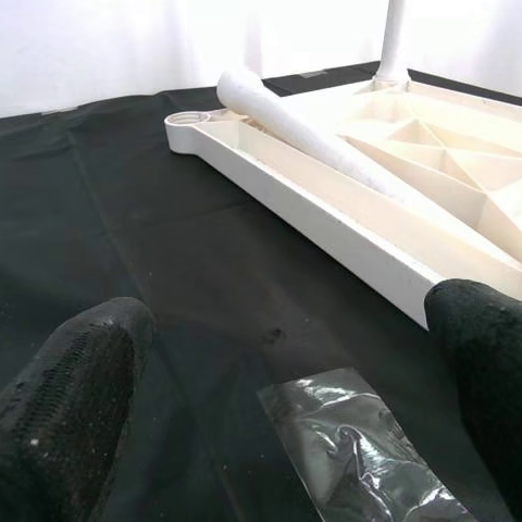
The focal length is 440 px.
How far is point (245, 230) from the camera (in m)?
0.355
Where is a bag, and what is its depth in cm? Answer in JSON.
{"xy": [353, 456], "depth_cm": 20.0}
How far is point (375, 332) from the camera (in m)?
0.262
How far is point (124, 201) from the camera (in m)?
0.403
